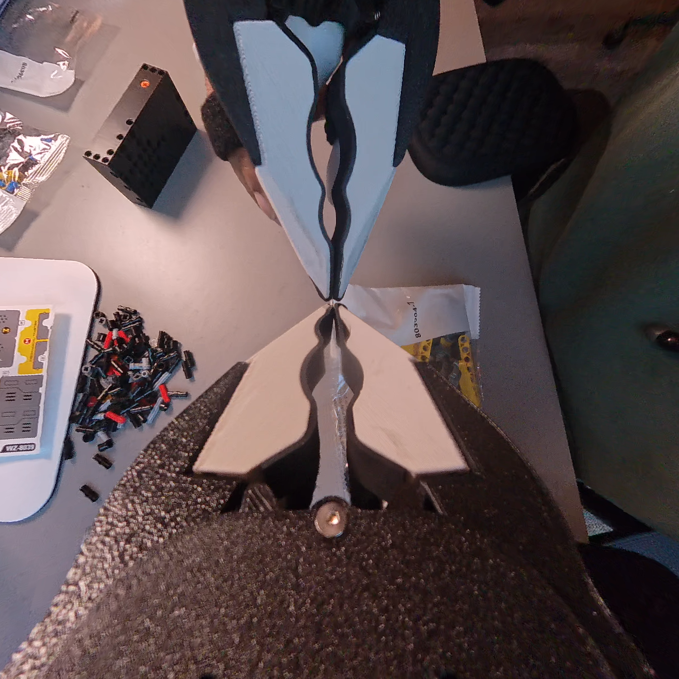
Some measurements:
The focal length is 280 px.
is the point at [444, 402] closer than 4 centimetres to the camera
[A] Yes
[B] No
B

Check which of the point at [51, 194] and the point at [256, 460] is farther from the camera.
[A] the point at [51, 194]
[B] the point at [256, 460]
A

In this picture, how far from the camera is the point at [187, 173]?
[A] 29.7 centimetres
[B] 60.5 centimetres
A

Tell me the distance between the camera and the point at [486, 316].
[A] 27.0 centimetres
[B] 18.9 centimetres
A

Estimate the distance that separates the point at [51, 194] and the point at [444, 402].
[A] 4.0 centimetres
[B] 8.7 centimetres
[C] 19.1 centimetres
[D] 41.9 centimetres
D

